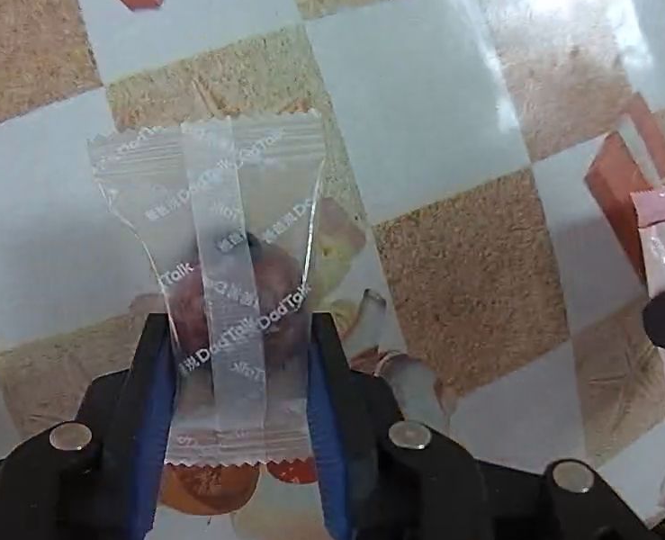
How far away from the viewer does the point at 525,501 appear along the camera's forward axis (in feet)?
0.241

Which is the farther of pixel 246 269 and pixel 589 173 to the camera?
pixel 589 173

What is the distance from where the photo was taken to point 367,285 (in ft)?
0.599

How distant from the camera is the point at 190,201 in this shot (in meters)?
0.098

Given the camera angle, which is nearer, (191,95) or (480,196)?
(191,95)

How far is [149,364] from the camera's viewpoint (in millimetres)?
93

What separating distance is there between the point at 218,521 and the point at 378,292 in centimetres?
9.8

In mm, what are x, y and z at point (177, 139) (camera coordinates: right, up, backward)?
(-29, 25, -101)

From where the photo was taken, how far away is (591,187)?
0.202 meters

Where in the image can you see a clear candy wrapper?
(223,245)

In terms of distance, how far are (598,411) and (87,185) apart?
0.220 metres

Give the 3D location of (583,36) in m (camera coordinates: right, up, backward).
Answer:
(0.106, 0.089, -0.195)

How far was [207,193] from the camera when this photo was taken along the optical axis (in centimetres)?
10.0

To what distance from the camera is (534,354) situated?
0.203 meters

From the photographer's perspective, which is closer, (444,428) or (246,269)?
(246,269)

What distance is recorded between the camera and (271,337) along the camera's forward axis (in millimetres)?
109

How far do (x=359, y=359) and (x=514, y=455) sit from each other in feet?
0.272

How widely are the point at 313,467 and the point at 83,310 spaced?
0.309 ft
